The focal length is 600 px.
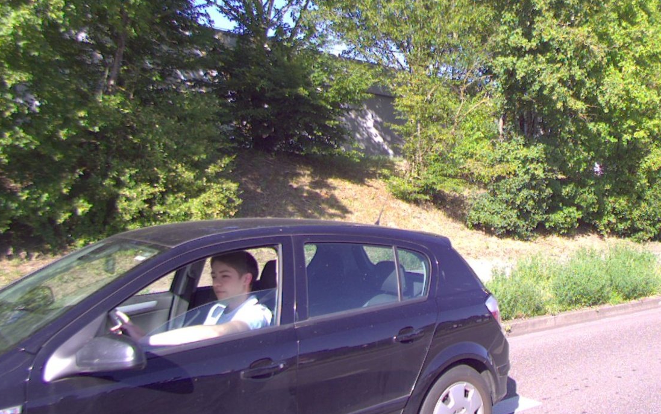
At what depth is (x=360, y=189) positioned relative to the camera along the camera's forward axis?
15289mm

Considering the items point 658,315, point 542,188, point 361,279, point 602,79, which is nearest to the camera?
point 361,279

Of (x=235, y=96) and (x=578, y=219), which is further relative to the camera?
(x=578, y=219)

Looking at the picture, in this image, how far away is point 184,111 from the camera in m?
11.5

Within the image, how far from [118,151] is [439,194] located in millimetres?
8691

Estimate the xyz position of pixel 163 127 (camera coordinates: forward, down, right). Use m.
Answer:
(10.45, -1.27, -2.74)

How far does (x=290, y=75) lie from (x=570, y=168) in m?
7.93

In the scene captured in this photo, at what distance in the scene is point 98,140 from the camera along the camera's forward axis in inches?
415

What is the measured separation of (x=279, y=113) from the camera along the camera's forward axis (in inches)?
598

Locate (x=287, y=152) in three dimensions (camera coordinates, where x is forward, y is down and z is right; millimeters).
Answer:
(16605, -1413, -1123)

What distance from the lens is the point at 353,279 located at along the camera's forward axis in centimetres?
422

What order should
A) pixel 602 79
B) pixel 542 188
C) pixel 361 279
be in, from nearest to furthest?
pixel 361 279 → pixel 602 79 → pixel 542 188

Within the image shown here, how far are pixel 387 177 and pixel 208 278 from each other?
1245 centimetres

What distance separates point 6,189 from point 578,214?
521 inches

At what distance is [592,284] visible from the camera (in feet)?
26.7

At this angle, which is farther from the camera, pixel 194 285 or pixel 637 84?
pixel 637 84

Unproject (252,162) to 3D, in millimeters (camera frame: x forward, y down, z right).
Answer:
(15074, -1056, -1859)

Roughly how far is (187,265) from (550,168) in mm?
13857

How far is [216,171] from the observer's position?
11559mm

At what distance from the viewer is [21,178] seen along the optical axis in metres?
11.4

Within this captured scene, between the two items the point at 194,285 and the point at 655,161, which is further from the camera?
the point at 655,161

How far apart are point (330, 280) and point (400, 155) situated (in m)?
15.0

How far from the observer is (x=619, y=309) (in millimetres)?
8526
